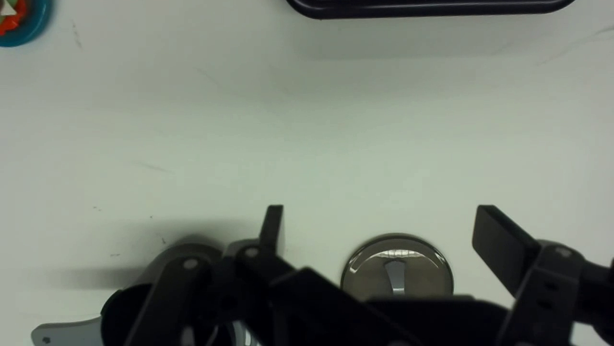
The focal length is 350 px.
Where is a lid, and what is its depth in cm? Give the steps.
Position in the image: (397, 267)
Opposite edges: (345, 269), (447, 263)
Size in the image = √((447 - 345)² + (269 - 263)²) = 102 px
Real size ≈ 10.2 cm
Distance = focal length × real size / size in the image = 350 × 10.2 / 102 = 35.0 cm
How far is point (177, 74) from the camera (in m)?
0.33
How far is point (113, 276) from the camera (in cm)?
38.3
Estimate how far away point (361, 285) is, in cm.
36.3
